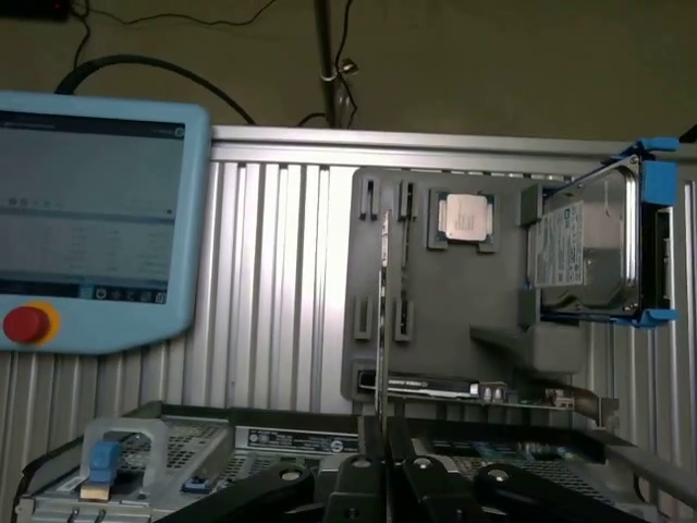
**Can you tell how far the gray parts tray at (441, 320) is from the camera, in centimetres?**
The depth is 39.5 centimetres.

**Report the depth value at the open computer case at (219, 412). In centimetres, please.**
Estimated at 38.8 centimetres.

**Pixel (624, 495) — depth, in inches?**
That's 11.9 inches.

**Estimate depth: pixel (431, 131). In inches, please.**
Maybe 51.2 inches.

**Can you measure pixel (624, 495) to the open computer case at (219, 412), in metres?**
Close to 0.327 metres.

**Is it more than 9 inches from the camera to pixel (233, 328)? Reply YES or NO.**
YES.

